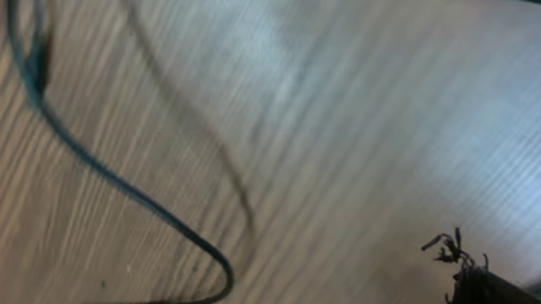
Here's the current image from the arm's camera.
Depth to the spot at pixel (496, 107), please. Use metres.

0.257 m.

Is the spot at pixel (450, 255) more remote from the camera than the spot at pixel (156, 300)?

No.

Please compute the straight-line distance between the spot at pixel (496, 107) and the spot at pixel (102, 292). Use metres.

0.287 m.

